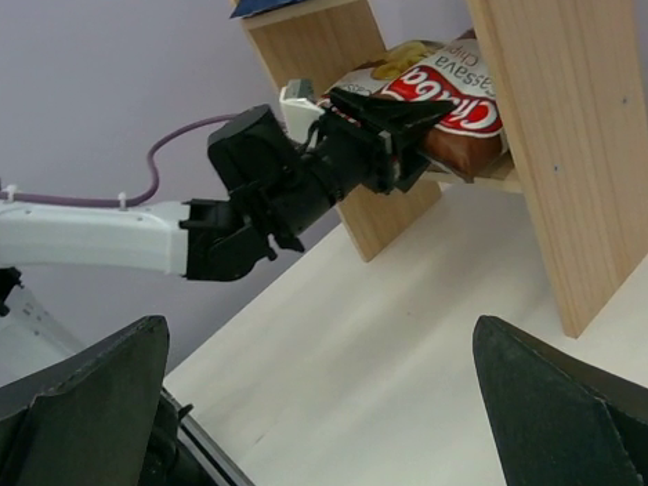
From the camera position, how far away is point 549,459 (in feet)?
0.326

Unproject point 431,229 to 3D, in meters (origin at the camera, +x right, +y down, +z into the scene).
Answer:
(0.182, -0.022, 0.917)

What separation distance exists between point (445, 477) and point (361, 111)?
0.378 meters

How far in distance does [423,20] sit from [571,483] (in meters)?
0.968

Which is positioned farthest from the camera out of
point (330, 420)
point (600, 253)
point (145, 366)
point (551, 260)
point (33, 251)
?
point (330, 420)

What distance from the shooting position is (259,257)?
1.670ft

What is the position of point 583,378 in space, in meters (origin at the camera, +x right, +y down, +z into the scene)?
(0.047, 0.024, 0.096)

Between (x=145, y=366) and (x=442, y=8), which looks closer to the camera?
(x=145, y=366)

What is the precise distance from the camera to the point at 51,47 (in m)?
0.775

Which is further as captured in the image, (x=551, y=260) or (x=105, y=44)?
(x=105, y=44)

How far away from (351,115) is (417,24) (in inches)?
20.26

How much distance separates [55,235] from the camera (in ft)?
1.547

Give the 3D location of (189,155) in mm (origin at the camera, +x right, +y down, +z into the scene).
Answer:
(-226, -148, 916)

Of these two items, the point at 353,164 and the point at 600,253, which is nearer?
the point at 353,164

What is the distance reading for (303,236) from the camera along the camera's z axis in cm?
109.2

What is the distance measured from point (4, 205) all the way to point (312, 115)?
0.296 m

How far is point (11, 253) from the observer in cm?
46.8

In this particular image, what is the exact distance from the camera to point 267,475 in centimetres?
65.0

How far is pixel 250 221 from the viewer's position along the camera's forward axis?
0.495 m

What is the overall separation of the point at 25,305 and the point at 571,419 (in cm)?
54.4

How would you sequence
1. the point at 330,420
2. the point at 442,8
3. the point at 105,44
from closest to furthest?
the point at 330,420
the point at 105,44
the point at 442,8

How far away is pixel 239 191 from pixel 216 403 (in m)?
0.437

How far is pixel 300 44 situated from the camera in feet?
2.520
